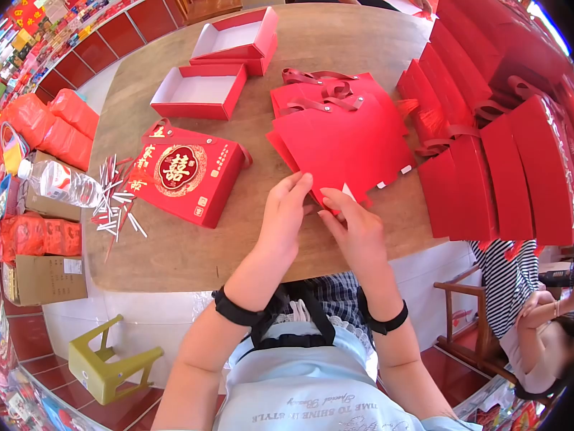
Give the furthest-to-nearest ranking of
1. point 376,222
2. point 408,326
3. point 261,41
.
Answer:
point 261,41 → point 408,326 → point 376,222

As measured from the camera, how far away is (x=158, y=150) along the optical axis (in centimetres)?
31.6

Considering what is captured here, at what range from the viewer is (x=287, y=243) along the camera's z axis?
9.75 inches

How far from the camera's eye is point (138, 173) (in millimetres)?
310

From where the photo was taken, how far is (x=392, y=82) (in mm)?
405

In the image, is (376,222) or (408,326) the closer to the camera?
(376,222)

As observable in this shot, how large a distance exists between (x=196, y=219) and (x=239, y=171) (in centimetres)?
11.3

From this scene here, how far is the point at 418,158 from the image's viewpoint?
36.8 centimetres

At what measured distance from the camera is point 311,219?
1.121ft

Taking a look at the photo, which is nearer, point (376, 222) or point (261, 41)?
point (376, 222)

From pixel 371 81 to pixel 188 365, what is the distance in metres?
0.615

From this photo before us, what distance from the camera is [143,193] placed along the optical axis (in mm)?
304

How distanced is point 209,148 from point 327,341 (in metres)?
0.380

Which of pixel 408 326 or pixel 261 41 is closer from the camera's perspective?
pixel 408 326

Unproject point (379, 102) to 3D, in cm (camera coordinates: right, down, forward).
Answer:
(18.6, -22.3, 37.0)

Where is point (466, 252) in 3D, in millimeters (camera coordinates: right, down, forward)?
(1172, 228, 1066)

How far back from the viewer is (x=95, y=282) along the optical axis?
0.331 metres

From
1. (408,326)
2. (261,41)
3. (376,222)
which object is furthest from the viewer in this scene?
(261,41)

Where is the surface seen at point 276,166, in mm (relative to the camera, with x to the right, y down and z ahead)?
(-17, -82, 365)

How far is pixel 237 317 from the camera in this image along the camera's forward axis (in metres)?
0.241

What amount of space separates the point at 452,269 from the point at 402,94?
3.844 ft

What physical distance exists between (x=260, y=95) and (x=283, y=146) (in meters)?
0.172

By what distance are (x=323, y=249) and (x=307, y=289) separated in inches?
5.76
